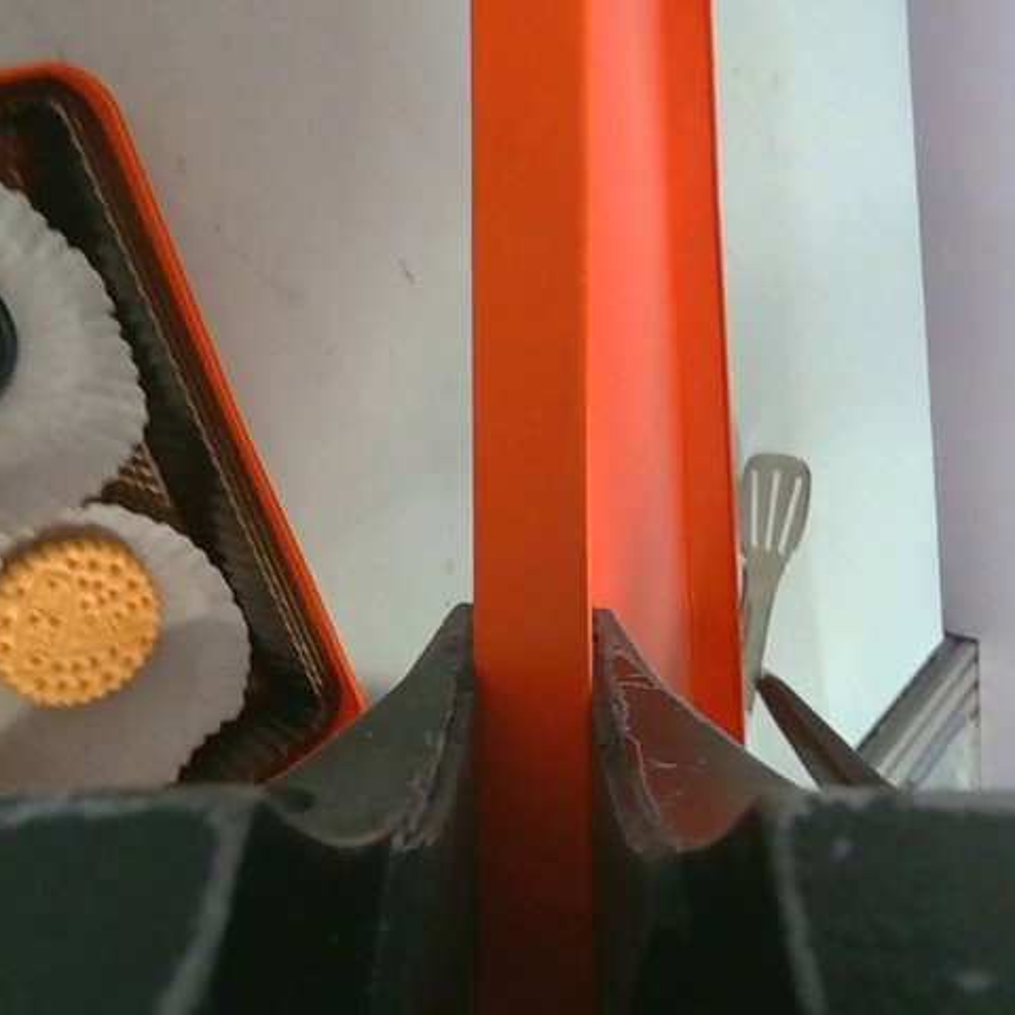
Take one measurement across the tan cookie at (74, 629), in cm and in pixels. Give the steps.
Actual span: about 4.9 cm
Endpoints: (25, 552), (114, 691)
Apparent span = sqrt((114 - 25)^2 + (691 - 552)^2) = 165 px
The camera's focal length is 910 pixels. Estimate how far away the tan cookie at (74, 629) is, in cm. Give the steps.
Distance from the camera = focal length * actual span / apparent span = 910 * 4.9 / 165 = 27.0 cm
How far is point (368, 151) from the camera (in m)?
0.321
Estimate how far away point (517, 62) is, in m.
0.113
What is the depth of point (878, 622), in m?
0.680
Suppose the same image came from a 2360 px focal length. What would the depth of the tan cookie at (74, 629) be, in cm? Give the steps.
Distance from the camera = focal length * actual span / apparent span = 2360 * 4.9 / 165 = 70.1 cm
